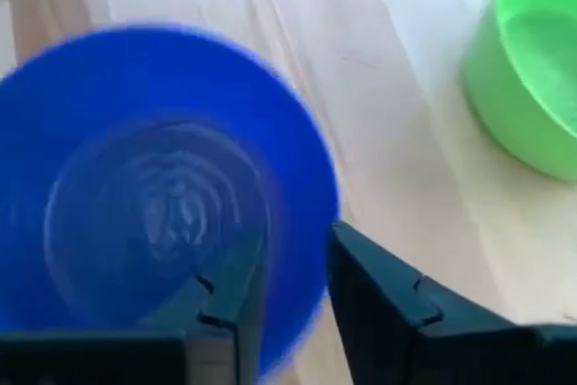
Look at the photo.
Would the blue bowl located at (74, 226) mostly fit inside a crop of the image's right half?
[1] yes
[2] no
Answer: [2]
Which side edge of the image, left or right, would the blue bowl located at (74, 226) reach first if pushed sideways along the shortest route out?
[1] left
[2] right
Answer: [1]
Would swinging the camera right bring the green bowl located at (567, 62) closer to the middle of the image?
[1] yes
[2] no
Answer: [1]
